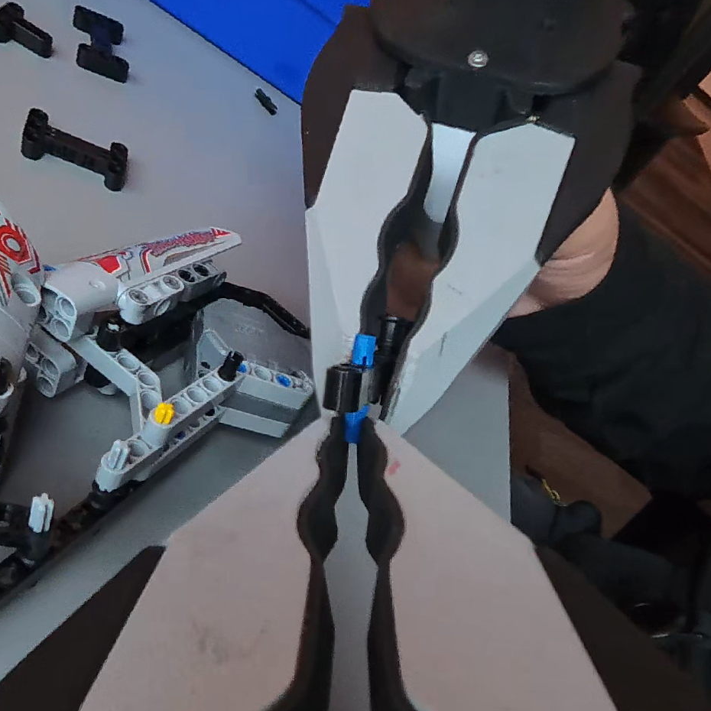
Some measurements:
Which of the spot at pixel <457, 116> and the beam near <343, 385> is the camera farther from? The spot at pixel <457, 116>, it's more distant.
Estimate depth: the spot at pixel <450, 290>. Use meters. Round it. 0.16m.
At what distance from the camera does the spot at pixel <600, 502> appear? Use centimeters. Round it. Close to 134cm.
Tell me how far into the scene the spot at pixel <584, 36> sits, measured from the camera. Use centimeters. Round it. Roughly 20cm from the viewpoint.
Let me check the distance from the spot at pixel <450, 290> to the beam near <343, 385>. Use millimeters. Approximately 41mm.
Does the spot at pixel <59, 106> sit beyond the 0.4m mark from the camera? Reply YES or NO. NO.
